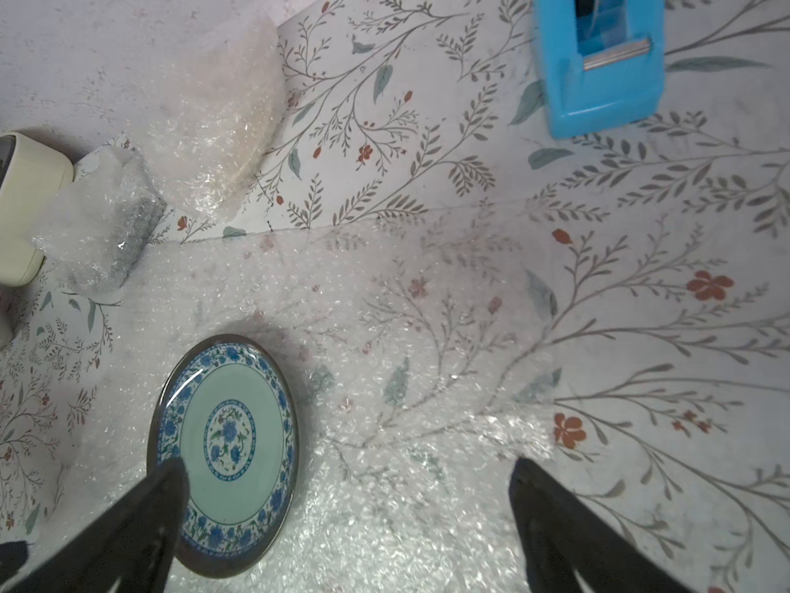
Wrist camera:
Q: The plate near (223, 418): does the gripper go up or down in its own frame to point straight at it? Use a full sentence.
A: In the end effector's frame, pointing straight at the plate near (223, 418) requires the gripper to move down.
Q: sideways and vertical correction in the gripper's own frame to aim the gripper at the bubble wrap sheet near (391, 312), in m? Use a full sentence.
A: To line the gripper up with the bubble wrap sheet near (391, 312) in its own frame, it should move 0.026 m to the right and 0.024 m down.
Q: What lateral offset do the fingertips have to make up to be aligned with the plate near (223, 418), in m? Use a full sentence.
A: The lateral offset of the plate from the gripper fingertips is 0.106 m to the left.
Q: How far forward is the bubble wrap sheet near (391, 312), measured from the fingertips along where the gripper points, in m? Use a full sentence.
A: To be level with the bubble wrap sheet near (391, 312), the gripper must still advance 0.133 m.
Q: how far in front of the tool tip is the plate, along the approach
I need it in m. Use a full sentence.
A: Ignoring sideways offset, the plate is ahead of the fingertips along the approach axis by 0.137 m.
